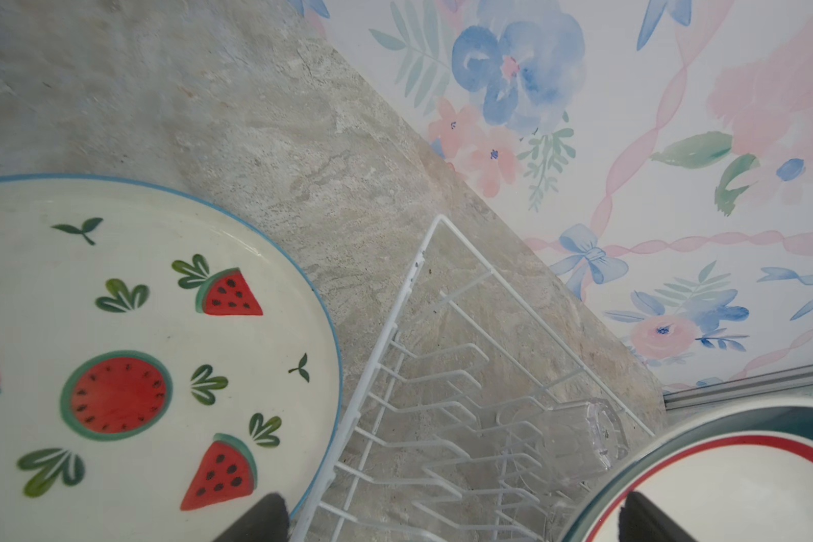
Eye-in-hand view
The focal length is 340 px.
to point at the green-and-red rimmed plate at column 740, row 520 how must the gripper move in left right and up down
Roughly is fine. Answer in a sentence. Slide 15 cm right and 8 cm down.
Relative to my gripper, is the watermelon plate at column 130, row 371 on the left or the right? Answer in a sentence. I'd say left.
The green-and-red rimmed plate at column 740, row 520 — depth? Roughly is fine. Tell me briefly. About 18 cm from the camera.
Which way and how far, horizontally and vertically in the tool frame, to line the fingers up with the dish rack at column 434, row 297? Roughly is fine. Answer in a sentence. Shift 2 cm left and 7 cm down.
